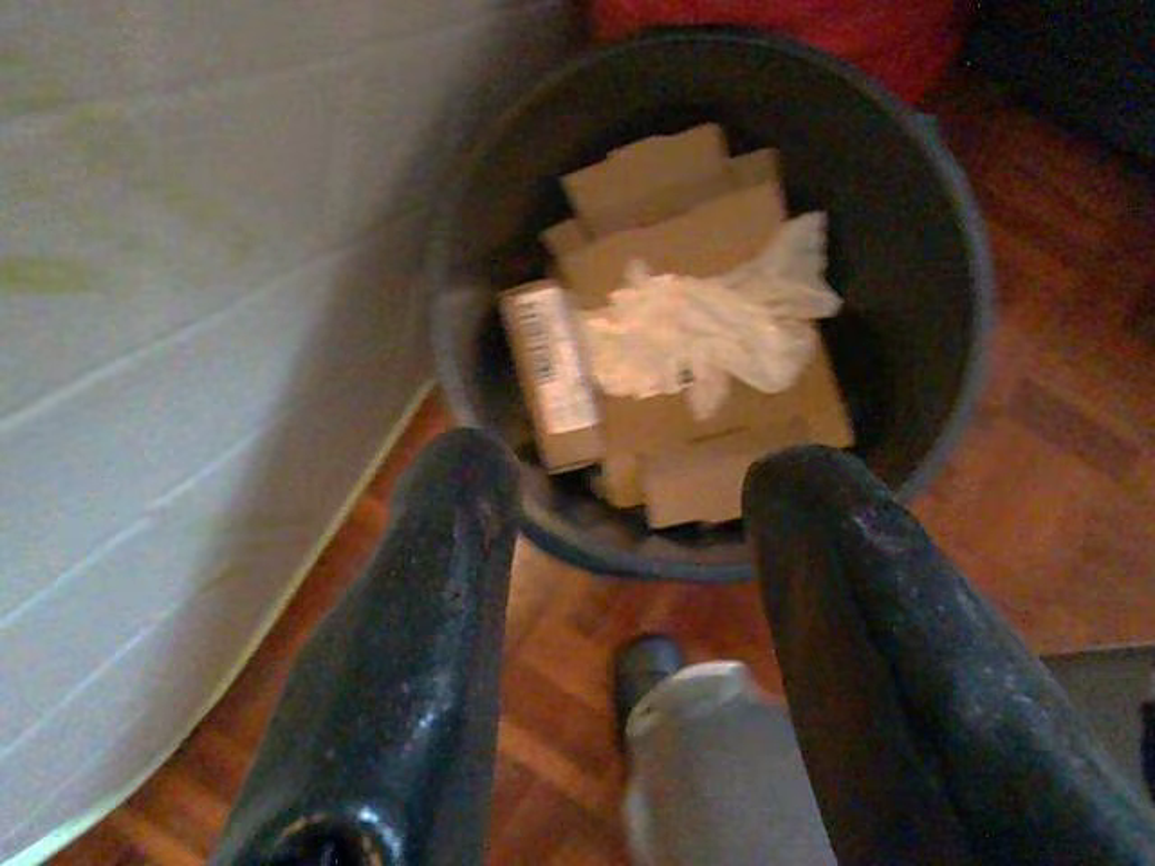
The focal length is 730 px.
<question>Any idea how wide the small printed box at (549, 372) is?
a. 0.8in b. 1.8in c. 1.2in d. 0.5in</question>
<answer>b. 1.8in</answer>
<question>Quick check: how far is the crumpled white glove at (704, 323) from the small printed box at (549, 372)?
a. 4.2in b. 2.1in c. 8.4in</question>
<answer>a. 4.2in</answer>
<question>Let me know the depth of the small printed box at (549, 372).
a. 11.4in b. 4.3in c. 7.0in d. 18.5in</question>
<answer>d. 18.5in</answer>
